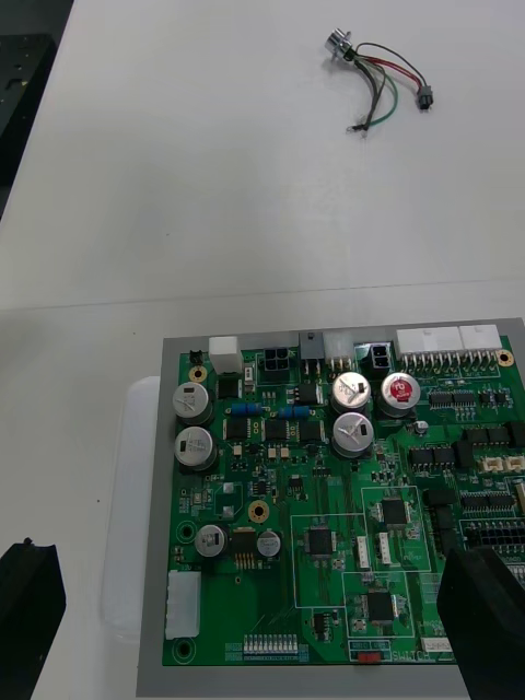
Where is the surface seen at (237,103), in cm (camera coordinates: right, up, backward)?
(-2.5, 32.9, -56.6)

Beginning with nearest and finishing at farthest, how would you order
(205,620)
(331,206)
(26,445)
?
(205,620) < (26,445) < (331,206)

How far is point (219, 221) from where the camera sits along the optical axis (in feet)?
1.556

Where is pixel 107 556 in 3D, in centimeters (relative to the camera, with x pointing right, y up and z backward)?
(-7.9, -10.9, -22.7)

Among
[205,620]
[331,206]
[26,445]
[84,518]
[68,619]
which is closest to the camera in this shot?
[205,620]

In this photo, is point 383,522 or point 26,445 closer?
point 383,522

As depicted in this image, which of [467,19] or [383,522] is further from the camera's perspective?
[467,19]

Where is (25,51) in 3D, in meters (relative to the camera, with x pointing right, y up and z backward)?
(-0.918, 1.192, -1.692)

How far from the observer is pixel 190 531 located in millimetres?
193

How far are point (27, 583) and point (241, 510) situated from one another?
121mm

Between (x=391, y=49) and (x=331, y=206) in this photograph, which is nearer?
(x=331, y=206)

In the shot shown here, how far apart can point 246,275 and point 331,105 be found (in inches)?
11.18

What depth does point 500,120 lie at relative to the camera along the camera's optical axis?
0.509m

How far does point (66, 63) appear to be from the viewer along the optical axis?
0.648 metres

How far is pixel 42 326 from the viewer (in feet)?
1.417

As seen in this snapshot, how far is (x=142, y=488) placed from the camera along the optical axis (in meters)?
0.237

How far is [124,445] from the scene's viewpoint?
0.252m

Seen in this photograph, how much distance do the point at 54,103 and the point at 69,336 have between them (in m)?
0.397

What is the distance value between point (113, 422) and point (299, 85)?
0.498 m

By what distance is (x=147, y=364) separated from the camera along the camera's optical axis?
0.401 m

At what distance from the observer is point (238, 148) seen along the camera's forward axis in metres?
0.525

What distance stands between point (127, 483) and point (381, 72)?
0.604 metres

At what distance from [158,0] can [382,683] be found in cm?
92.4
